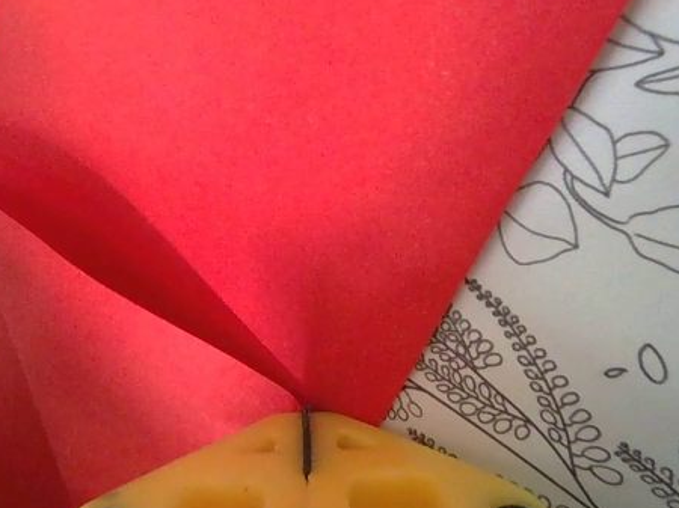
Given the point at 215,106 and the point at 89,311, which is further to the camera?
the point at 89,311

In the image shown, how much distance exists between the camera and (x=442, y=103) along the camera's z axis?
67 millimetres

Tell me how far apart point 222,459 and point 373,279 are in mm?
30

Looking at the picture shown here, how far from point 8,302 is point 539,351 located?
110mm

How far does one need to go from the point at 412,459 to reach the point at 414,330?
16mm

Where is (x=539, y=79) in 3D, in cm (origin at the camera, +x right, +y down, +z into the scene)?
(2.1, -1.8, 6.1)

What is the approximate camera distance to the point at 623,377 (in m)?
0.068

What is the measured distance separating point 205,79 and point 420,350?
1.87 inches

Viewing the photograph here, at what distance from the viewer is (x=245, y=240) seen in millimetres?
87

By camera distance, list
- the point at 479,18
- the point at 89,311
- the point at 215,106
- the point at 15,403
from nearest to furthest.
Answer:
1. the point at 479,18
2. the point at 215,106
3. the point at 89,311
4. the point at 15,403

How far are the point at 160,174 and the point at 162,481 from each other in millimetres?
46

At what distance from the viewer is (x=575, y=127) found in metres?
0.062

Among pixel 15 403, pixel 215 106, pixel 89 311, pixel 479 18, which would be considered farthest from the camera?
pixel 15 403

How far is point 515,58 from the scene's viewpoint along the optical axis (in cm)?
6.2

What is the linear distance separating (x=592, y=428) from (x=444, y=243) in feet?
0.090

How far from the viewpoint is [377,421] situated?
8.7 cm

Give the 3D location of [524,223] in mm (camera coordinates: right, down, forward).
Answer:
(21, -3, 68)

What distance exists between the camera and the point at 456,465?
75mm

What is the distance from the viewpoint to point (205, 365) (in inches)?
3.93

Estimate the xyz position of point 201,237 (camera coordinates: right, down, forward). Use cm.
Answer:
(-2.2, -0.3, 9.1)

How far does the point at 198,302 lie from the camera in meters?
0.096

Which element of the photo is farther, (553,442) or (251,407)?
(251,407)

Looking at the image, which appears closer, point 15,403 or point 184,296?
point 184,296
